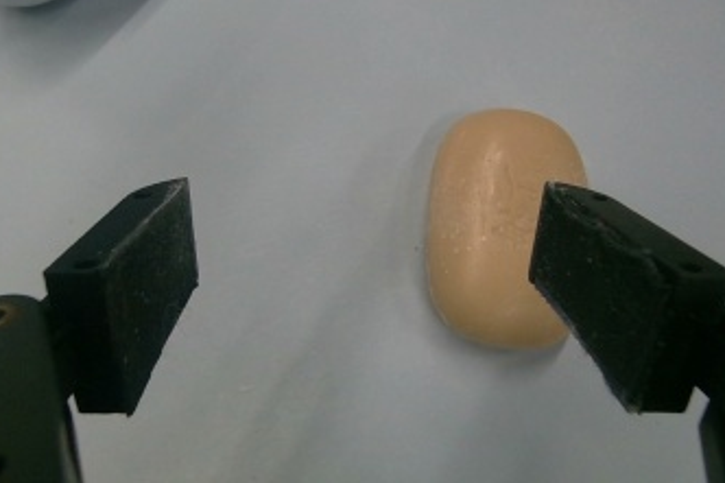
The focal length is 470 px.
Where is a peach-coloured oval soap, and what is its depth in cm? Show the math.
Position in the image: (509, 149)
Endpoints: (488, 343), (516, 111)
Span in the image = √((516 − 488)² + (343 − 111)²) = 234 px
True span ≈ 9.0 cm
Depth = focal length × true span ÷ span in the image = 470 × 9.0 ÷ 234 = 18.1 cm
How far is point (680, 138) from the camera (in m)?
0.201
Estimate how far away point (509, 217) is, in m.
0.165
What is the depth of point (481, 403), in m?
0.168
